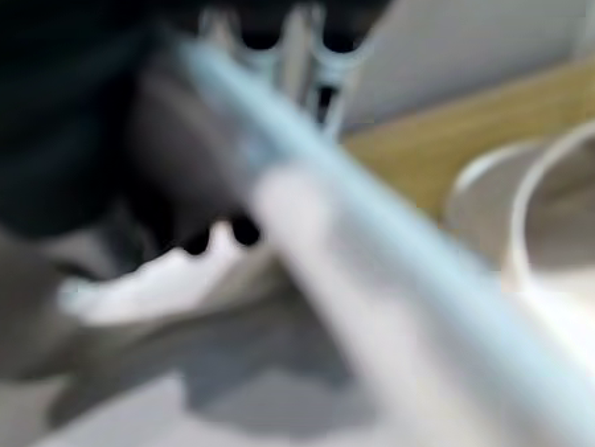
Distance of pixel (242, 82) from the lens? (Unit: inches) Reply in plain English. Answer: Pixel (242, 82) appears at a camera distance of 3.1 in.
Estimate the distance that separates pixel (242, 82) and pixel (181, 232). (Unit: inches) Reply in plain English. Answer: The Euclidean distance from pixel (242, 82) to pixel (181, 232) measures 1.5 in.
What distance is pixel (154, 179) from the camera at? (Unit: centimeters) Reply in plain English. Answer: Along the camera's viewing axis, pixel (154, 179) is 8.9 cm out.
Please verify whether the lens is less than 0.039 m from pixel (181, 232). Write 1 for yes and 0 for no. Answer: 0
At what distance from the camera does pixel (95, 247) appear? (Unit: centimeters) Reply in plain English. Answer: Pixel (95, 247) has a depth from the camera of 8.5 cm.
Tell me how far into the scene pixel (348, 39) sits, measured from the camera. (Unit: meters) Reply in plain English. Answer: From the lens, pixel (348, 39) is about 0.106 m away.
